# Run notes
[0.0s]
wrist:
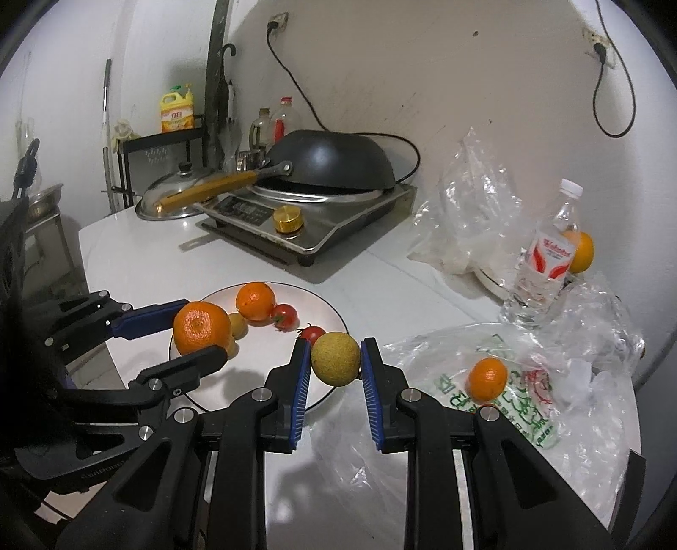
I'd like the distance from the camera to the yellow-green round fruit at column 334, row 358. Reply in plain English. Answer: I'd say 4.4 in.
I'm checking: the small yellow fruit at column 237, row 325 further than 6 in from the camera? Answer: yes
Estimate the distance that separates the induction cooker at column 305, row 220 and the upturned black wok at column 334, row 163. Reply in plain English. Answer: Around 6.5 in, point to point.
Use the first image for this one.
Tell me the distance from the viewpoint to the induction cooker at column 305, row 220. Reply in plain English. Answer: Around 14.2 in.
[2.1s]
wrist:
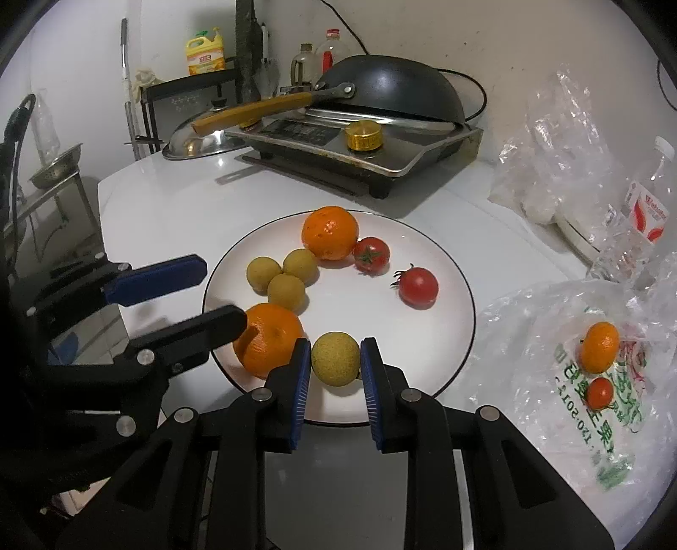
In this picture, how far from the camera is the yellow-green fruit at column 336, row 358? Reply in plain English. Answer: It's roughly 4.4 in from the lens.
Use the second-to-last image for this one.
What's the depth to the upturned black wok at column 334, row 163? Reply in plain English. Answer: 17.7 in.
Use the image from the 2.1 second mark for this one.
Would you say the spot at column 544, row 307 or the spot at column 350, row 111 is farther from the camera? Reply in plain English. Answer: The spot at column 350, row 111 is farther.
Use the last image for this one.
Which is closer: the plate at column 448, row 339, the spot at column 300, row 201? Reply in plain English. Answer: The nearer one is the plate at column 448, row 339.
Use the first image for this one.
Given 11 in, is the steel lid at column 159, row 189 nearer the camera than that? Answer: no
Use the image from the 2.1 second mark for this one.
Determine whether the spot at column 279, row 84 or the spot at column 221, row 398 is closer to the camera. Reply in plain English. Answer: The nearer one is the spot at column 221, row 398.
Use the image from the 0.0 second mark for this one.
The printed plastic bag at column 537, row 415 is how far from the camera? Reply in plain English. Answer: Roughly 7.5 in from the viewpoint.
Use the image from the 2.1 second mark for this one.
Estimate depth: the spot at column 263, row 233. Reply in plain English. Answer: It's 8.0 in away.
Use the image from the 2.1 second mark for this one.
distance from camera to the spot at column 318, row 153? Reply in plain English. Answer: Roughly 10.7 in from the viewpoint.
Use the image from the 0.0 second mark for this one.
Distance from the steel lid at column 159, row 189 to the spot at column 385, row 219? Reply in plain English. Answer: 24.0 in or so.
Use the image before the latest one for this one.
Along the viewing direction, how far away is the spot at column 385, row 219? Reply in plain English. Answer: 24.0 in.
